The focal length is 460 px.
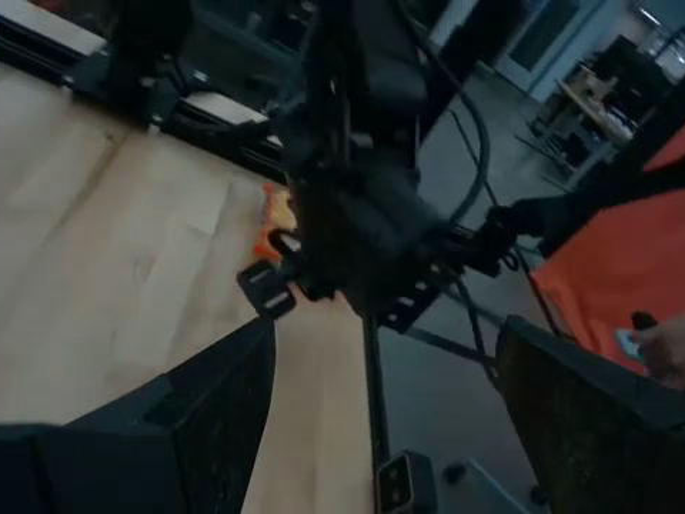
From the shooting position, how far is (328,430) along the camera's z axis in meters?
0.428

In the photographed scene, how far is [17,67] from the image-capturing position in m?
0.572

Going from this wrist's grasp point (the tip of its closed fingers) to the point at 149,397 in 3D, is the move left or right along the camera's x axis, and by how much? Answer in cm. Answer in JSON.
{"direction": "left", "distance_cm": 4.0}

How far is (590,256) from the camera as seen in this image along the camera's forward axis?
2986 millimetres

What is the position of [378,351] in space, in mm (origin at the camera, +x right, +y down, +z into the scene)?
(42, 110, 536)

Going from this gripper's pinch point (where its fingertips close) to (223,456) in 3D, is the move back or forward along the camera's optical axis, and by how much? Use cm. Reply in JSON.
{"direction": "back", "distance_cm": 3.5}

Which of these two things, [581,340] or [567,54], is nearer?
[581,340]

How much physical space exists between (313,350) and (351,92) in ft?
0.934

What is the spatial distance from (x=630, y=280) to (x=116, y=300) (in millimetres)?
2980

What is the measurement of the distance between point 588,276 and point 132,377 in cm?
312.9

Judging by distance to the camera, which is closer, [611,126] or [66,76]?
[66,76]

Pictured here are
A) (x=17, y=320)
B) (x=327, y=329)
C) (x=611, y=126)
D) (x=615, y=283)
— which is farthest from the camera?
(x=611, y=126)

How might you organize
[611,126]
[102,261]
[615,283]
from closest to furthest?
[102,261] → [615,283] → [611,126]

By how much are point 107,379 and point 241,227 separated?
10.10 inches

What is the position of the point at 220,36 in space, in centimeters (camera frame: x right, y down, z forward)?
(-74.3, -134.3, 282.7)

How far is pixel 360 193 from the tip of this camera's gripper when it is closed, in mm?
208

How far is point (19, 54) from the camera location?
569 mm

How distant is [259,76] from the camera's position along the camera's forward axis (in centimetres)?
297.9

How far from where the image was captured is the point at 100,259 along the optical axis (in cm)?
43.7

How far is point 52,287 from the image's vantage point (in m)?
0.392

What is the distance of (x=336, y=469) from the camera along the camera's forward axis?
0.403 m

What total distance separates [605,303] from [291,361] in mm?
2875

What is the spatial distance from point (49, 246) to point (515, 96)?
21.433 feet

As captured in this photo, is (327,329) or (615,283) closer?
(327,329)

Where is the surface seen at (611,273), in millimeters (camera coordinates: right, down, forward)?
(1668, 102, 2822)

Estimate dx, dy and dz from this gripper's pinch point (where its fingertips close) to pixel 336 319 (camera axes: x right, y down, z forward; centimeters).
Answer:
(-1.9, 5.2, 43.1)

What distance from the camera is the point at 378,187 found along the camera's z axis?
0.305 meters
